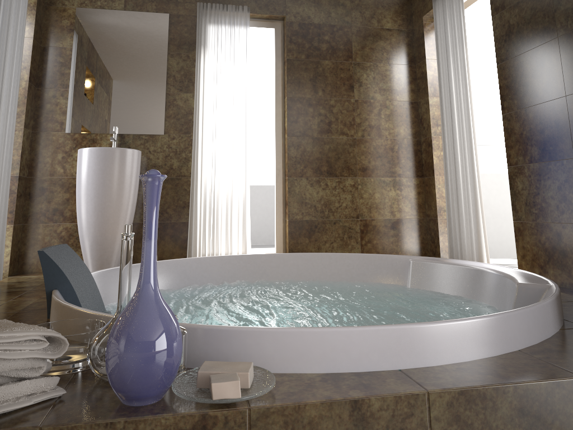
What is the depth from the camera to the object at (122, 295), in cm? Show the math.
Edge pixels: (133, 232), (94, 373)
True size parallel to the image plane ~ 31.0 cm
Size in the image = sqrt((133 - 94)**2 + (373 - 232)**2) = 146 px
Focal length ~ 480 px
Distance from the camera = focal length * true size / size in the image = 480 * 31.0 / 146 = 101.9 cm
